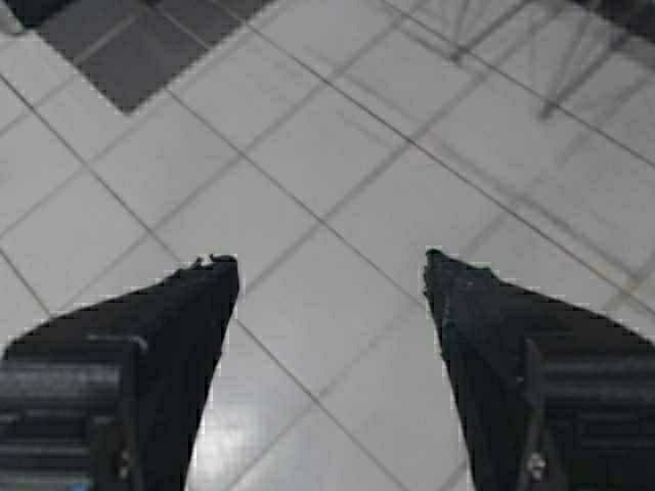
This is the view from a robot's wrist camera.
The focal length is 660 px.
camera depth of the point at (141,128): 1.59 m
camera depth of the point at (85,143): 1.59 m
camera depth of the point at (275,342): 1.31 m
camera depth of the point at (139,176): 1.53 m
camera depth of the point at (7,191): 1.57 m
